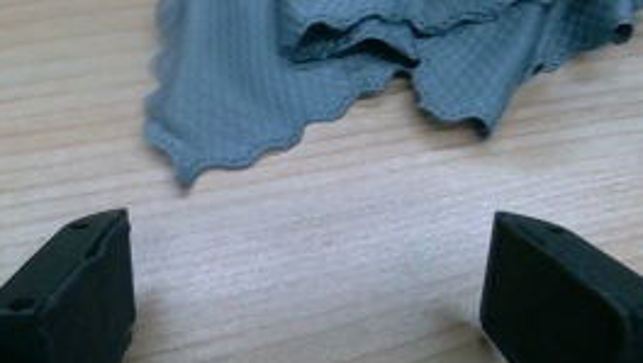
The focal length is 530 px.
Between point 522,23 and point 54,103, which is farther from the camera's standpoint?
point 522,23

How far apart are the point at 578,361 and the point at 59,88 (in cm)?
12.3

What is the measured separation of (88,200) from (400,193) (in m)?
0.070

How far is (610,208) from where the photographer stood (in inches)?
5.01

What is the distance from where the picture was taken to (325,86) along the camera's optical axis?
0.450 ft

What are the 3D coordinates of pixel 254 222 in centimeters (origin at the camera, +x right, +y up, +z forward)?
(-1.5, -0.9, 11.3)

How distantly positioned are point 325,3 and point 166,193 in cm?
6.8

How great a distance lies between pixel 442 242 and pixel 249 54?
0.067 meters

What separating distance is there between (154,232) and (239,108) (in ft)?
0.121

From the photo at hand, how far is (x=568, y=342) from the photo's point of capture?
0.073 metres

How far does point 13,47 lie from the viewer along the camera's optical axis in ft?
0.437

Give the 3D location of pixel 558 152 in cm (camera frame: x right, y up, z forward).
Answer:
(5.6, 0.7, 13.5)

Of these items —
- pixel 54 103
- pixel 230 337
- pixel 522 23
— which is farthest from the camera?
pixel 522 23

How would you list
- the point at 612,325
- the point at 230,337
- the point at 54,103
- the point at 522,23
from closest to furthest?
the point at 612,325 → the point at 230,337 → the point at 54,103 → the point at 522,23

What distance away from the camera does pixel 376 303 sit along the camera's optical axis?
4.20 inches

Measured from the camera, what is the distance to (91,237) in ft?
0.244

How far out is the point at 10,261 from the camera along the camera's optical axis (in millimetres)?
102

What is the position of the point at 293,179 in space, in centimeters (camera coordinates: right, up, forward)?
(-0.7, 0.0, 12.1)

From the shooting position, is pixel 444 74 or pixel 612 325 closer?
pixel 612 325

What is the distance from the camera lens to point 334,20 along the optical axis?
0.457ft

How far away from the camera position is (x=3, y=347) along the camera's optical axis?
0.057 metres

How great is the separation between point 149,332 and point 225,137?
4.8cm

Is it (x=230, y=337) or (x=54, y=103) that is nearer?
(x=230, y=337)
